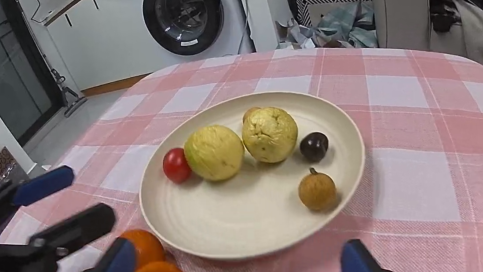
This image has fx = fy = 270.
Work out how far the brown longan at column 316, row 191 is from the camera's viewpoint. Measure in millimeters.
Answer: Roughly 178 millimeters
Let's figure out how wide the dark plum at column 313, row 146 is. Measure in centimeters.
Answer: Roughly 3 centimeters
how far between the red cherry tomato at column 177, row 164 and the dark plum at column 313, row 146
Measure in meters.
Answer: Roughly 0.12 meters
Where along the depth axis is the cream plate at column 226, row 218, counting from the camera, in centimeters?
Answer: Roughly 21 centimeters
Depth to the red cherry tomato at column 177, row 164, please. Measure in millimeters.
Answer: Roughly 236 millimeters
